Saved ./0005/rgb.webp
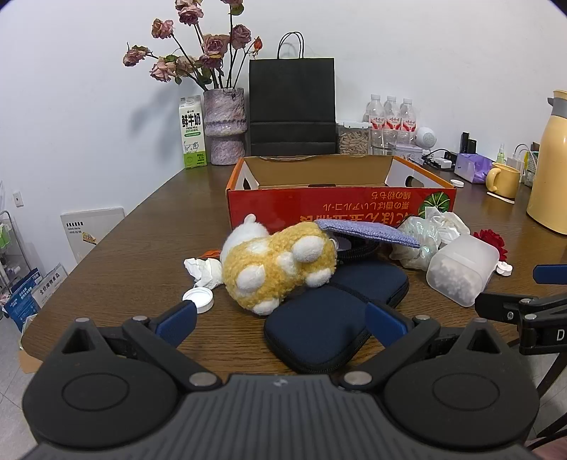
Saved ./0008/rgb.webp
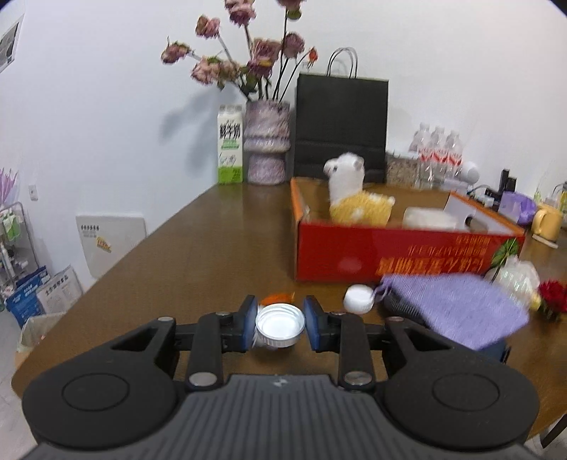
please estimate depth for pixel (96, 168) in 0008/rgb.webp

88.0 centimetres

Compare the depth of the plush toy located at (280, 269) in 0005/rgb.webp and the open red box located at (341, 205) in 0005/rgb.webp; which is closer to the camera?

The plush toy

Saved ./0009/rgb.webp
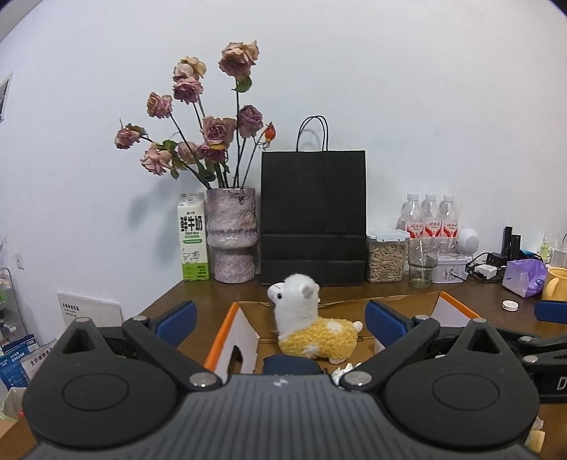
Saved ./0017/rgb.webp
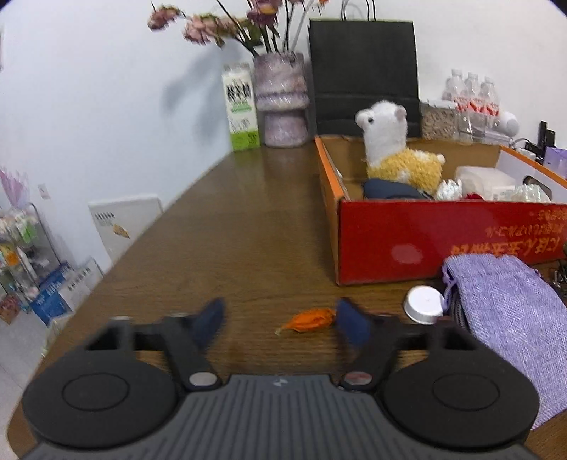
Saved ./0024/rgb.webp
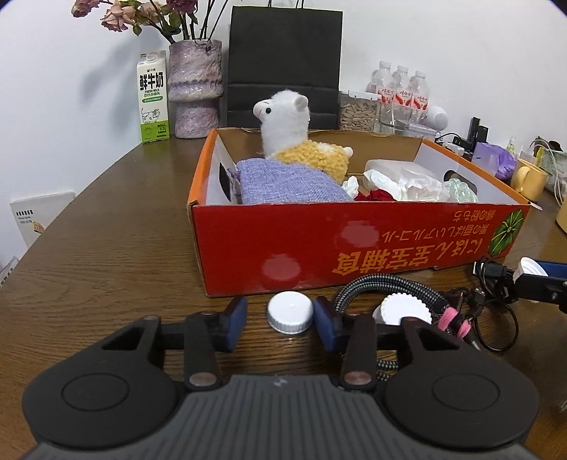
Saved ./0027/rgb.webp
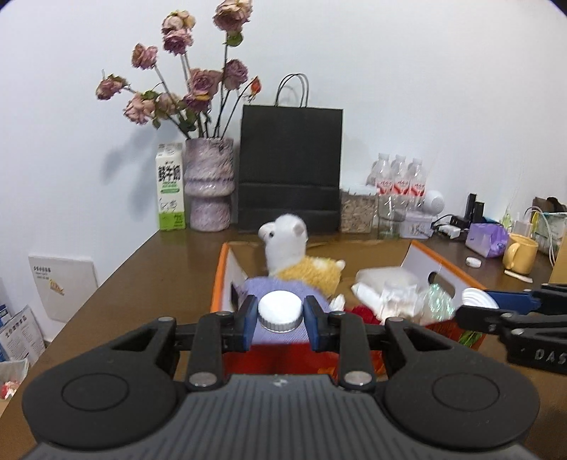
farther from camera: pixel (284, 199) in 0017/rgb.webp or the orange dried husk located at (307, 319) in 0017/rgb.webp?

Pixel (284, 199) in 0017/rgb.webp

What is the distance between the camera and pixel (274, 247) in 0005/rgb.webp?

21.7 centimetres

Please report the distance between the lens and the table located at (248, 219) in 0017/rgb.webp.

31.4 centimetres

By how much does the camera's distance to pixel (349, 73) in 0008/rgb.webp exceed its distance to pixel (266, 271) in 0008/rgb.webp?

38.2 centimetres

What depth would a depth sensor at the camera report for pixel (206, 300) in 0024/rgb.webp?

17.9 centimetres

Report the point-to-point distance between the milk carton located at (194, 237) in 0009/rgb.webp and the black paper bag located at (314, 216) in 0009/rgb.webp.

31.6 centimetres

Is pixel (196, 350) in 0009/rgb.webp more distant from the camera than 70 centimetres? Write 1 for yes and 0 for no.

0

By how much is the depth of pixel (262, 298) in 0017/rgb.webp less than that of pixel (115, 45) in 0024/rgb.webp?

28.0 centimetres

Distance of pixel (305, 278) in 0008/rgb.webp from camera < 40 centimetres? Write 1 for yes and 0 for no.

1

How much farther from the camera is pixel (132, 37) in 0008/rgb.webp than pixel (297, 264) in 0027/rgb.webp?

30.1 centimetres

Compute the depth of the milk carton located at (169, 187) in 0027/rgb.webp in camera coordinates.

64.9 centimetres

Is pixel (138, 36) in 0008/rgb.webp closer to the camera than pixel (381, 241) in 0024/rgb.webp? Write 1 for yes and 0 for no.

0

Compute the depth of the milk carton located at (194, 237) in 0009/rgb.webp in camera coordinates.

67.1 centimetres

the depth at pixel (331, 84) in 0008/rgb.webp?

62.9 centimetres

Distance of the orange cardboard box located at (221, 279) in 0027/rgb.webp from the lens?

28.8 centimetres

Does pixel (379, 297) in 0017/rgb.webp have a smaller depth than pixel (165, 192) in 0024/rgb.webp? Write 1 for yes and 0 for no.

1

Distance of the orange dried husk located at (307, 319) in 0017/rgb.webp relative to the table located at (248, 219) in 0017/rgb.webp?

17.6 centimetres

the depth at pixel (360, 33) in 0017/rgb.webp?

46.1 centimetres

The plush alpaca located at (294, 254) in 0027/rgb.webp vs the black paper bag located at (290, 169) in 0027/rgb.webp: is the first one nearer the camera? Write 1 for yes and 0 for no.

1

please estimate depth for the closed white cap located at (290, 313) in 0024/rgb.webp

15.9 centimetres

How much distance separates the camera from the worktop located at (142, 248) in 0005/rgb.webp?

35.0 centimetres

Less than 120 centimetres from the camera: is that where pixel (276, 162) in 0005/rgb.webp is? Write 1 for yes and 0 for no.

1

